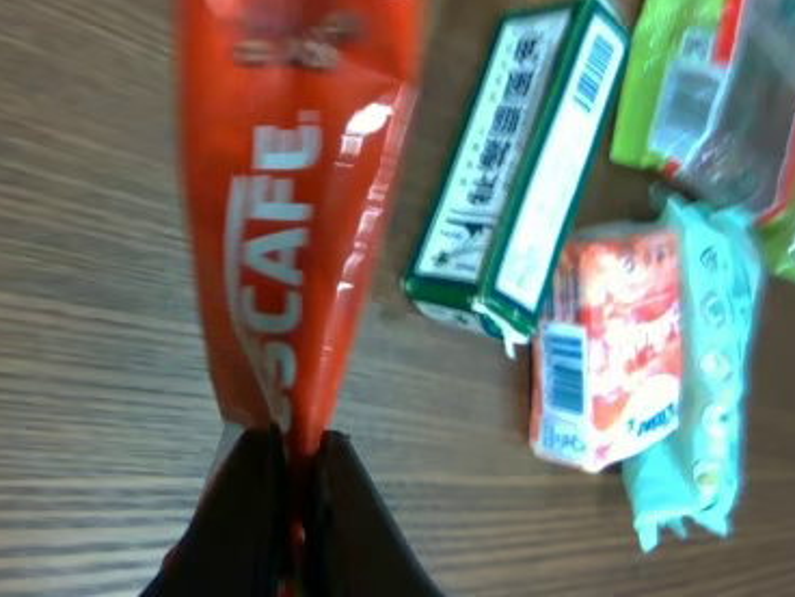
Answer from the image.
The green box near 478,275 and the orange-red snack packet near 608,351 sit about 66 millimeters from each other.
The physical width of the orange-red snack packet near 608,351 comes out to 49 millimeters.
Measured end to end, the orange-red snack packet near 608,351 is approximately 75 millimeters.
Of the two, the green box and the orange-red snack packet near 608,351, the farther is the orange-red snack packet.
